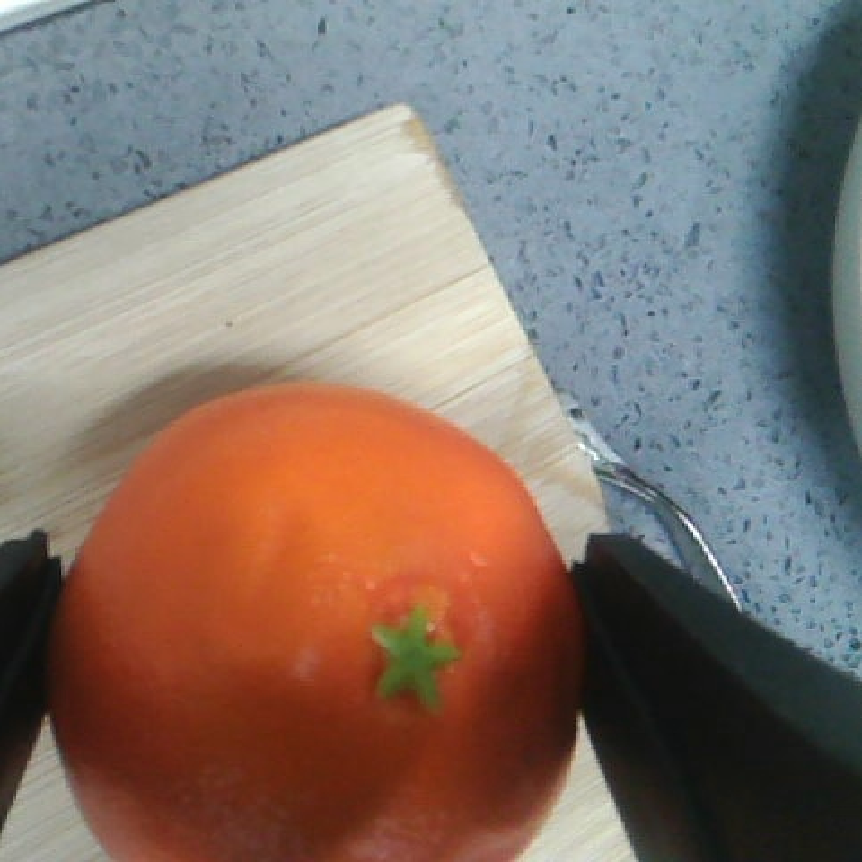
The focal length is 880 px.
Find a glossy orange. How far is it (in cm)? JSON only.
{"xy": [297, 519], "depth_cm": 9.1}
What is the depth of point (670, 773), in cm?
8.6
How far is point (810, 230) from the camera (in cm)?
19.7
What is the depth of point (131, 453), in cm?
14.5
